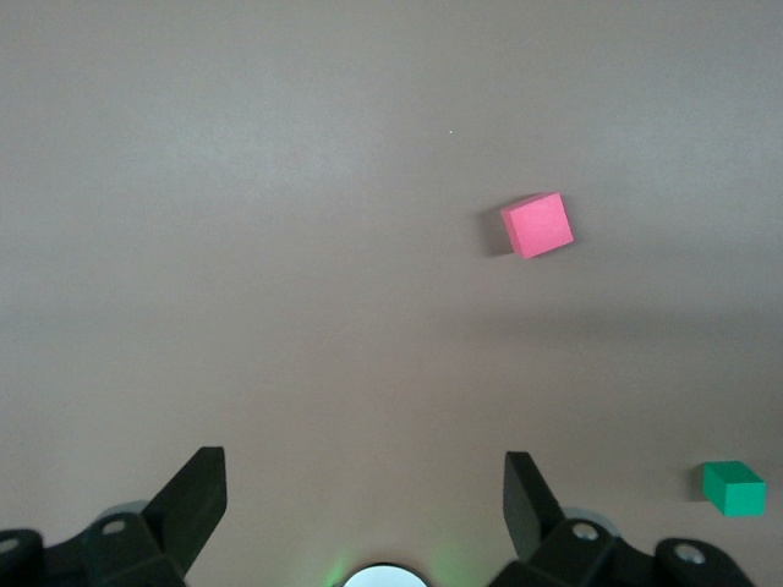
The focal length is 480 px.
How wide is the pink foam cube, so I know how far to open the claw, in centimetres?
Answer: 6.5cm.
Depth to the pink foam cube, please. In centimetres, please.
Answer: 54.4cm.
